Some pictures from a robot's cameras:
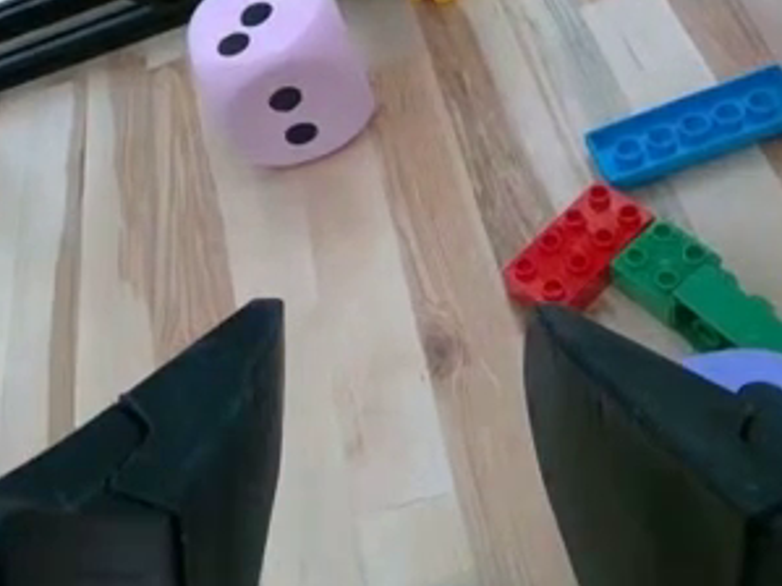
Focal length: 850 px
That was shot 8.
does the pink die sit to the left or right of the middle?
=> left
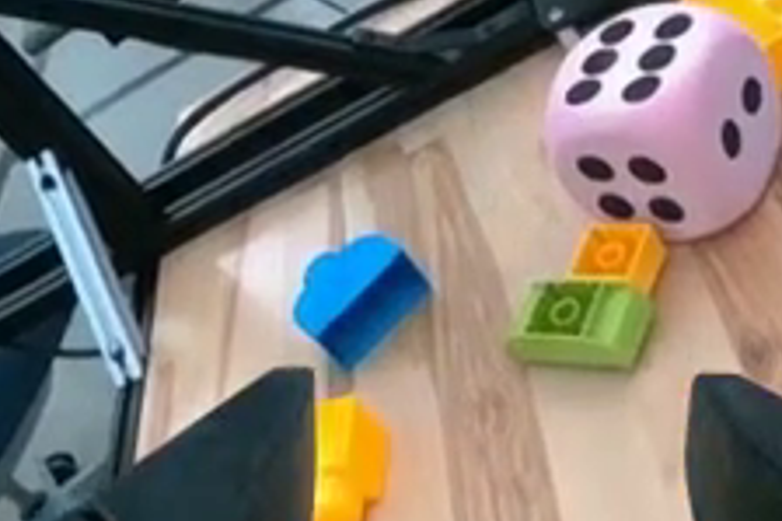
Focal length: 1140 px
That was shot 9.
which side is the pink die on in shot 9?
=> right
